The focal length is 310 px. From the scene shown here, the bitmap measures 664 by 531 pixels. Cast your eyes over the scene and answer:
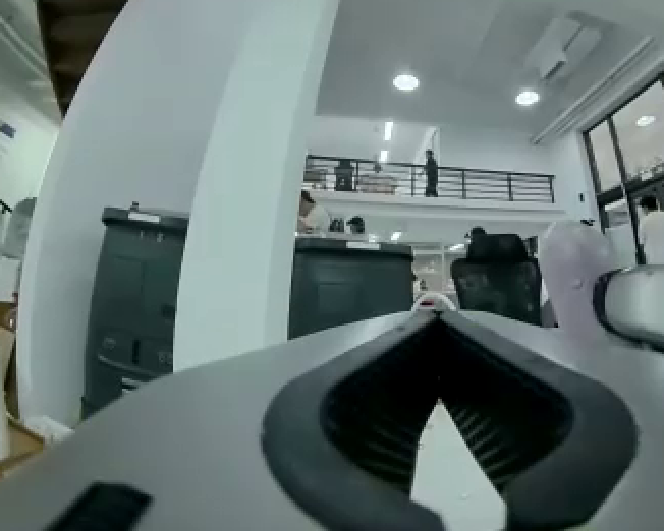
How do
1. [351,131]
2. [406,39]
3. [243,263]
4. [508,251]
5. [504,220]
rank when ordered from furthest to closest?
1. [351,131]
2. [504,220]
3. [406,39]
4. [508,251]
5. [243,263]

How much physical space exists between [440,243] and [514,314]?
513.7 centimetres

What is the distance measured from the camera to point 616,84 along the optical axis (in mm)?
3418

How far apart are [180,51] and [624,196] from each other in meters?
7.04

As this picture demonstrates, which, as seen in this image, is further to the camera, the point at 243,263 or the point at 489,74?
the point at 489,74

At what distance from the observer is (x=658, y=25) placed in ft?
2.38

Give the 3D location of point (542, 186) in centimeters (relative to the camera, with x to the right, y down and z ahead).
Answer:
(483.6, -162.5, 585.3)

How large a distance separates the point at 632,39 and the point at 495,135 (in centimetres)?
373.0

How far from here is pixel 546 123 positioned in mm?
5540

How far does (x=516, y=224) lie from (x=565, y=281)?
6.84 metres

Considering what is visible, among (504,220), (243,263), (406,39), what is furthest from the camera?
(504,220)

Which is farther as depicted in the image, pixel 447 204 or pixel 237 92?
pixel 447 204

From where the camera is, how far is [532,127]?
5838mm

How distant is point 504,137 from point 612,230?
334.1cm

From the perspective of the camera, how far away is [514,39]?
372.5 cm

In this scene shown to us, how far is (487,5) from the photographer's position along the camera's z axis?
3233 millimetres

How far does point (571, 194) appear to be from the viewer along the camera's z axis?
534.8cm

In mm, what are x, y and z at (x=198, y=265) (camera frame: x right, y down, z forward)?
(-297, 9, 722)

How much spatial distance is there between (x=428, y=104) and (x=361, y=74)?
5.705 ft

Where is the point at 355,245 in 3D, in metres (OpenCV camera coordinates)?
(0.084, -0.073, 1.161)

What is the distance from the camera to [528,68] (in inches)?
167.02

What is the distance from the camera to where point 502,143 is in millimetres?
5993

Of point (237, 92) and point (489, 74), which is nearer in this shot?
point (237, 92)
